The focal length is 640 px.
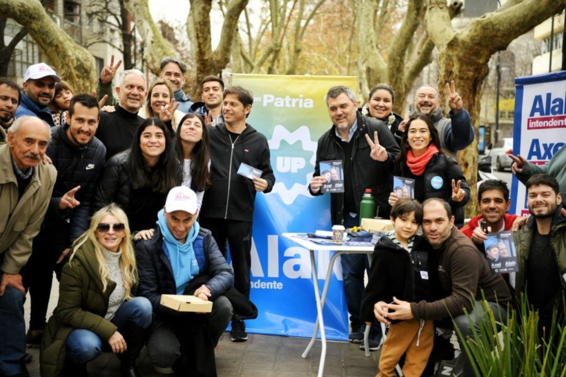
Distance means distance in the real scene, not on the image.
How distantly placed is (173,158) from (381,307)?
2.00 m

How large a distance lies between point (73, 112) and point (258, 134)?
171cm

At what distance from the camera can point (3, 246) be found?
4.43 meters

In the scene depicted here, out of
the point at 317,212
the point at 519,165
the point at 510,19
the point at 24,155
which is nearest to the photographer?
the point at 24,155

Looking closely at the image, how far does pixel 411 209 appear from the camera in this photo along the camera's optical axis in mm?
4562

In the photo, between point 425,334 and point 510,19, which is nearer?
point 425,334

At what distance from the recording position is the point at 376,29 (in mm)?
22891

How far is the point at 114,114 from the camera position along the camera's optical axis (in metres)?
5.63

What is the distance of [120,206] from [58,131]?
0.75m

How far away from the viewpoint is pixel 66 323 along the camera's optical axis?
4375 mm

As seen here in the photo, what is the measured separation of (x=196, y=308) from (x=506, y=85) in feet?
205

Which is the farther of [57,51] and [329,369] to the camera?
[57,51]

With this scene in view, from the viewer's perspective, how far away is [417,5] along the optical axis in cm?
1430

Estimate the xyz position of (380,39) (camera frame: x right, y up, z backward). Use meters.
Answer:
(4.68, 7.15, -30.88)

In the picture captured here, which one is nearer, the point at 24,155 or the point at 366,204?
the point at 24,155

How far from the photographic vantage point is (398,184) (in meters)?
5.16

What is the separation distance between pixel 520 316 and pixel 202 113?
3979 millimetres

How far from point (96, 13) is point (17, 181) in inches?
807

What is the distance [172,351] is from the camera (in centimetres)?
454

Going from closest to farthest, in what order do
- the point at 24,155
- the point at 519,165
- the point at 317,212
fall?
1. the point at 24,155
2. the point at 519,165
3. the point at 317,212

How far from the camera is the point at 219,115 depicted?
6277 mm

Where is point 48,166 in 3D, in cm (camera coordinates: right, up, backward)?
(-167, 16, -459)

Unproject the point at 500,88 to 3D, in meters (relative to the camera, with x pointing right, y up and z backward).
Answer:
(18.27, 8.43, -54.09)
